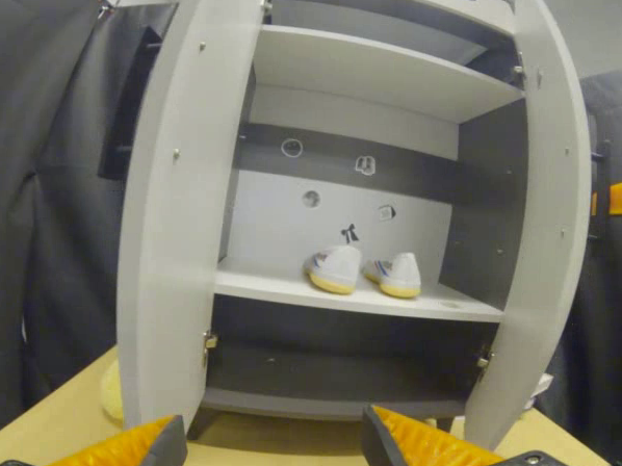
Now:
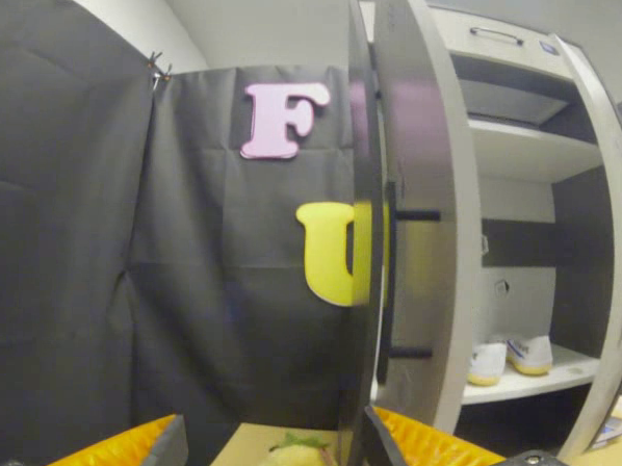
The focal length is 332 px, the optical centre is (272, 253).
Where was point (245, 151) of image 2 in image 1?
hidden
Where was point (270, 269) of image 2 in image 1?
hidden
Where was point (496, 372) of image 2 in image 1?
[346, 280]
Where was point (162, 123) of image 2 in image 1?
[96, 47]
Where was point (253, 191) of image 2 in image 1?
hidden
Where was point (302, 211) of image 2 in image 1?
hidden
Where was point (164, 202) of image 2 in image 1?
[81, 113]
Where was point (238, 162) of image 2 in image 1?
hidden
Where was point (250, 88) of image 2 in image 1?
hidden
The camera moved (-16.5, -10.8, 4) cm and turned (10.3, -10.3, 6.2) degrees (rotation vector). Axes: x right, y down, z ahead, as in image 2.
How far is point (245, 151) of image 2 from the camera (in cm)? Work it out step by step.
Same point in image 1: hidden, so can't triangulate
Estimated depth ≈ 115.2 cm
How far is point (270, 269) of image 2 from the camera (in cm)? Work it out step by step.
Same point in image 1: hidden, so can't triangulate
Estimated depth ≈ 103.5 cm
